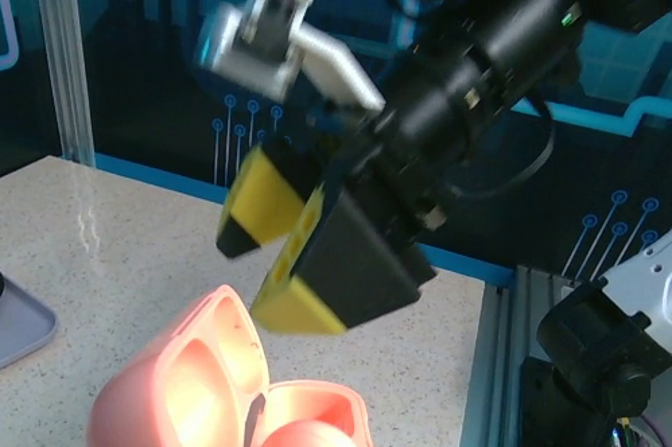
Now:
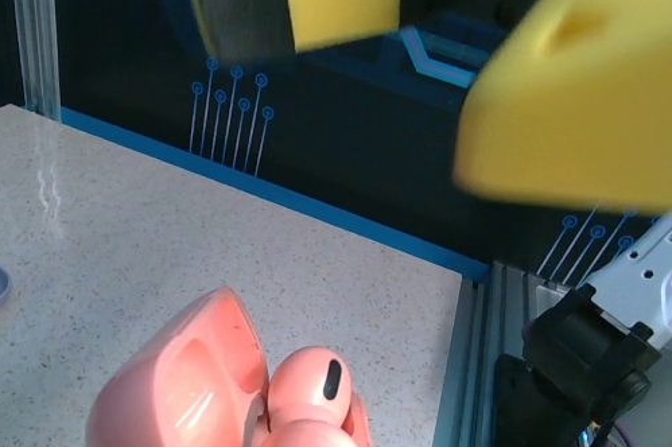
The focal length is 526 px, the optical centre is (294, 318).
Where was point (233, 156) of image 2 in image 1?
hidden
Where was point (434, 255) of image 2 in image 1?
[456, 264]
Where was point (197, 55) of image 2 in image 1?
[215, 95]
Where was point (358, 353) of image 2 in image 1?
[383, 365]
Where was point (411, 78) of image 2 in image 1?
hidden
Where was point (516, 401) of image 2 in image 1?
[540, 403]
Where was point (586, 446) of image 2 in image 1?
[617, 444]
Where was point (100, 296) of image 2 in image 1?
[138, 328]
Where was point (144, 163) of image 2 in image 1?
[173, 199]
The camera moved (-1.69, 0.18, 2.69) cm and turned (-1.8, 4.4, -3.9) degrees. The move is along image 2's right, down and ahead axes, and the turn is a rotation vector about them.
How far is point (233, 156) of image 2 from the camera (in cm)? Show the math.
In image 1: hidden, so can't triangulate
Depth ≈ 78.1 cm
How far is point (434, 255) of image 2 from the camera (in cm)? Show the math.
In image 1: (456, 264)
Lens distortion: small
Without the rotation = (456, 264) rotated by (1.8, -4.4, 3.9) degrees = (417, 258)
Shift in x = 417 - 434 = -17 px
Pixels from centre = 417 - 294 = 123 px
Depth = (focal length * move right - pixels from centre * move ahead) / shift = (526 * (-1.69) - 123 * 2.69) / (-17) = (-888.94 - 330.87) / (-17) = -1219.81 / (-17) = 71.8 cm
